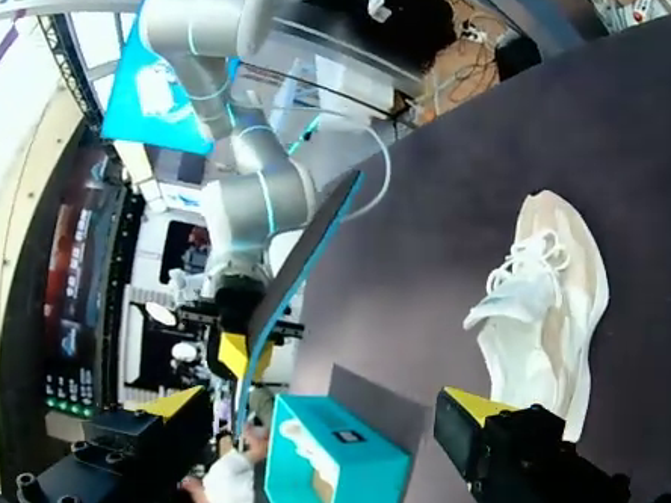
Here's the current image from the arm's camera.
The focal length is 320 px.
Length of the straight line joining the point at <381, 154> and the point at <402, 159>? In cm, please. 10.6 cm.
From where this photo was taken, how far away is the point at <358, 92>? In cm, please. 189.5 cm.
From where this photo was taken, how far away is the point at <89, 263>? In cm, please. 509.5 cm.
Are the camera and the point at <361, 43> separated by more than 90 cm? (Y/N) Y.
